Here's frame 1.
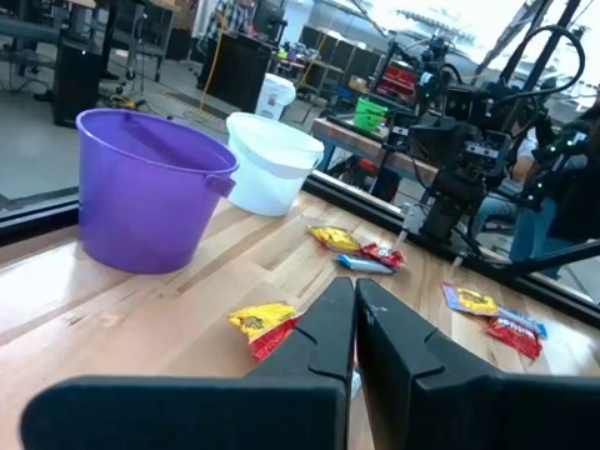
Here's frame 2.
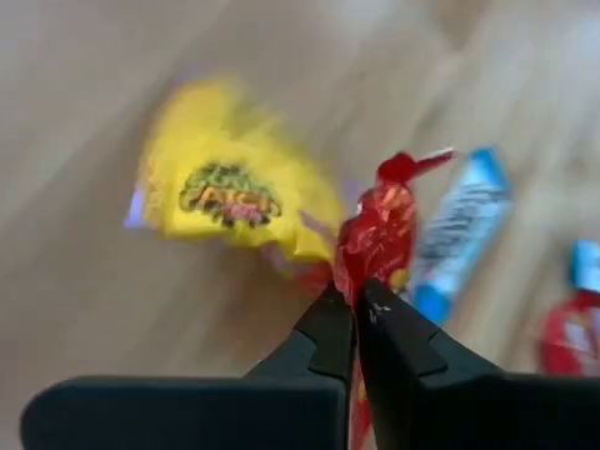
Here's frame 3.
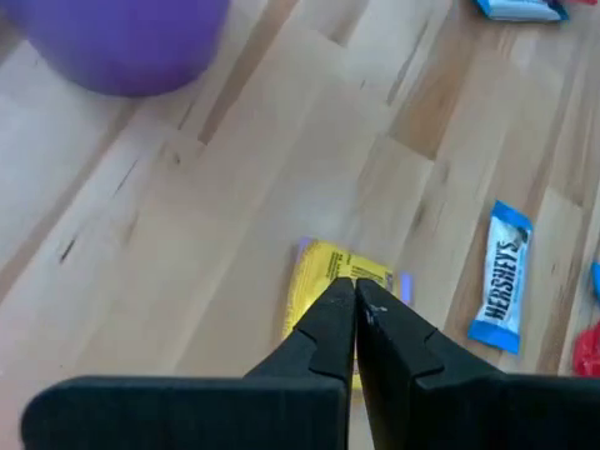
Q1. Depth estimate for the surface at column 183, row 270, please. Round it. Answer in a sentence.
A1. I'd estimate 0.2 m.

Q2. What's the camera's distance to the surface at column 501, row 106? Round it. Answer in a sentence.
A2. It's about 0.3 m away.

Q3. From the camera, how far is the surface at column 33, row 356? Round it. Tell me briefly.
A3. Close to 0.2 m.

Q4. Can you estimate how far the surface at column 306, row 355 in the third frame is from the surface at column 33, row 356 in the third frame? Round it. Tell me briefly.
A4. Looks like 0.2 m.

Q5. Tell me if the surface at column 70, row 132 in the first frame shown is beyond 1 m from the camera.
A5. Yes.

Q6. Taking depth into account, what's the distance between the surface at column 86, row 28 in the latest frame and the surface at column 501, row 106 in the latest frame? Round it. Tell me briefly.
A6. Roughly 0.3 m in a straight line.

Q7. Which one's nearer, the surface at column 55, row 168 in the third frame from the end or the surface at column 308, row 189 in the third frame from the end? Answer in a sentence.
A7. That would be the surface at column 308, row 189 in the third frame from the end.

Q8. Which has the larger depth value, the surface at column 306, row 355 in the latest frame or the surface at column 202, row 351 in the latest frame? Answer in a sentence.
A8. The surface at column 202, row 351 in the latest frame is further.

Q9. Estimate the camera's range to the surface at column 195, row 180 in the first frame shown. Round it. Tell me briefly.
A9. 0.4 m or so.

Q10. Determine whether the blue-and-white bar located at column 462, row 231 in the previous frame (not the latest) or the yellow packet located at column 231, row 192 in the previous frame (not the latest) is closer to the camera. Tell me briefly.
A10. The yellow packet, it seems.

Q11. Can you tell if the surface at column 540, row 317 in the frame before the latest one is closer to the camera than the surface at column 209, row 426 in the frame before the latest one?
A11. No.

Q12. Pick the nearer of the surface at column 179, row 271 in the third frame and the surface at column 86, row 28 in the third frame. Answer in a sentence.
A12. That would be the surface at column 86, row 28 in the third frame.

